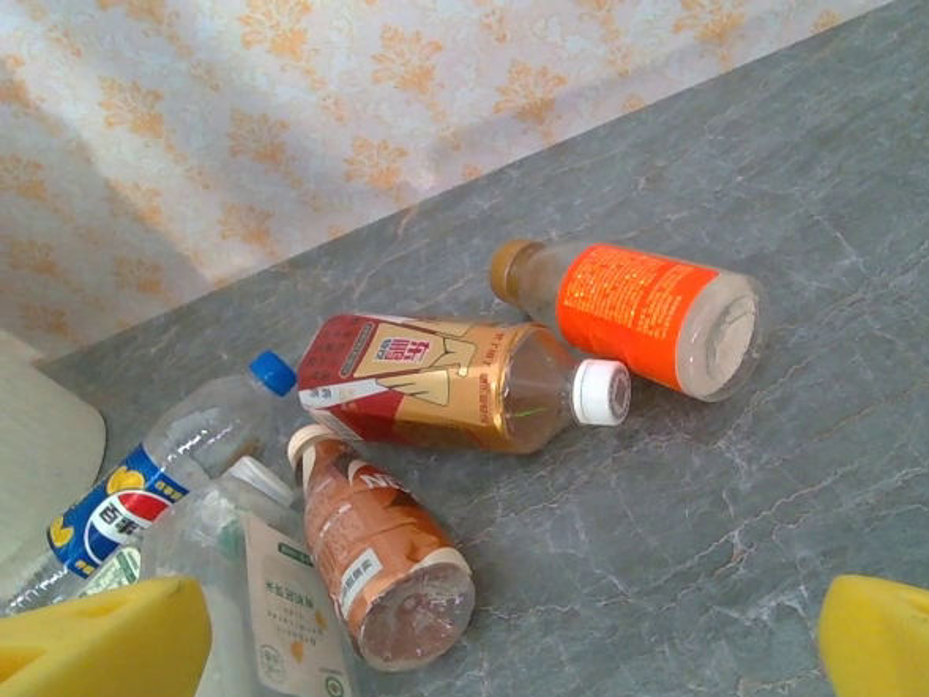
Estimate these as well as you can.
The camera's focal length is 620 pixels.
Measured at the fingertips, my distance to the plastic bottles seen at column 475, row 396 is 20 centimetres.
